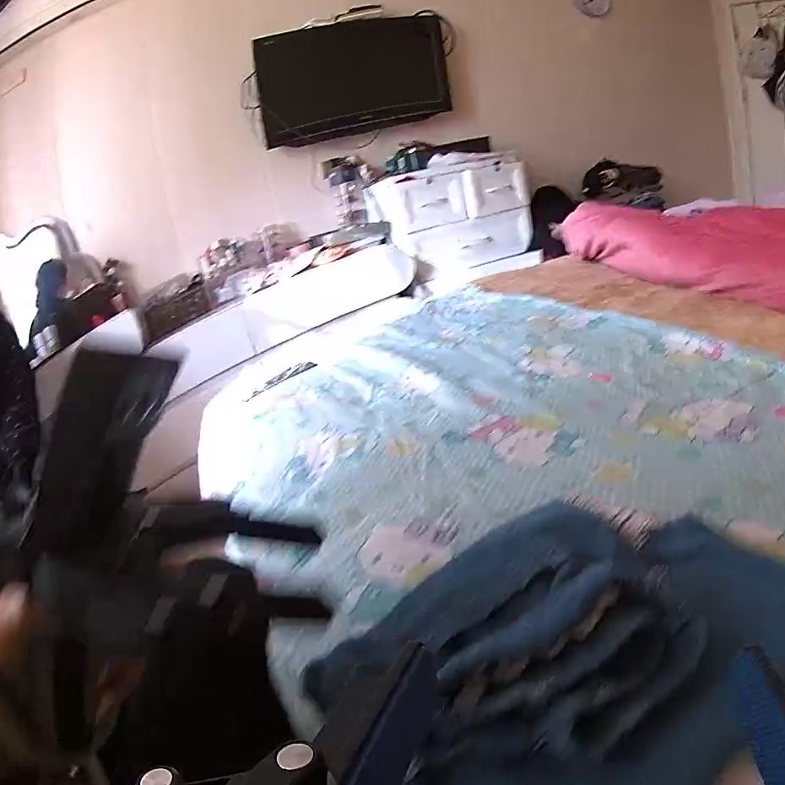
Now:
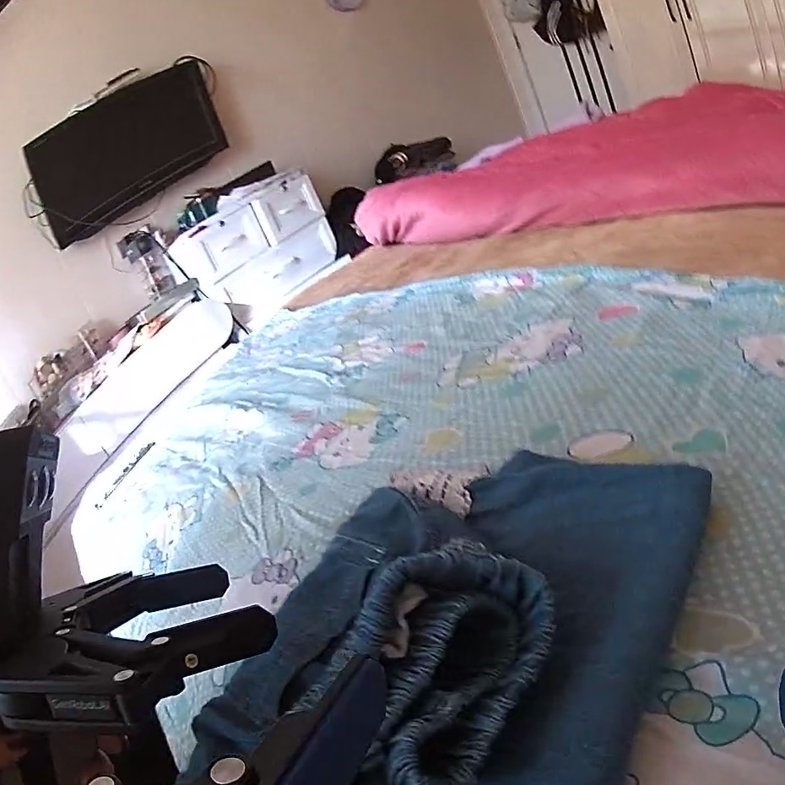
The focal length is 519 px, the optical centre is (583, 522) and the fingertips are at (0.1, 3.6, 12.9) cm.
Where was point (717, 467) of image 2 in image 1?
out of view
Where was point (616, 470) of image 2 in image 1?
[763, 562]
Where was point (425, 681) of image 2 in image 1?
[595, 665]
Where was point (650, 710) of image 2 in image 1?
[738, 755]
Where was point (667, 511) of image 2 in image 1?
out of view
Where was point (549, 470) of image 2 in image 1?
[710, 541]
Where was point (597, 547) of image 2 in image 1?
[731, 619]
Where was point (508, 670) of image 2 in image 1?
[648, 682]
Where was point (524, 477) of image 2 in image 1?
[691, 540]
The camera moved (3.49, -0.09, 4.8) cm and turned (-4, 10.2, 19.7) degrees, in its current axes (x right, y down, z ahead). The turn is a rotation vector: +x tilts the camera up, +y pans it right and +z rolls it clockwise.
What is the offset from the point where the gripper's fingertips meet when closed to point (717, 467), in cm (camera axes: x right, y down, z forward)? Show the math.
Same point in image 1: out of view, so can't triangulate
Depth by eye ≈ 25.8 cm
Right of the camera ≈ 6.8 cm
Down from the camera ≈ -2.8 cm
From the fingertips = (right, down, depth) - fingertips = (6.8, -2.8, 25.8) - (0.1, 3.6, 12.9) = (6.7, -6.4, 12.9) cm
Between the fingers? no
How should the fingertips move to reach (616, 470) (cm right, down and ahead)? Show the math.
Same point in image 1: (763, 562)
Lens distortion: too large to triangulate
Depth by eye ≈ 23.7 cm
Right of the camera = (x - centre x) * depth / focal length = (616 - 583) * 23.7 / 519 = 1.5 cm
Down from the camera = (y - centre y) * depth / focal length = (470 - 522) * 23.7 / 519 = -2.4 cm
From the fingertips = (right, down, depth) - fingertips = (1.5, -2.4, 23.7) - (0.1, 3.6, 12.9) = (1.4, -6.0, 10.8) cm
Between the fingers? no
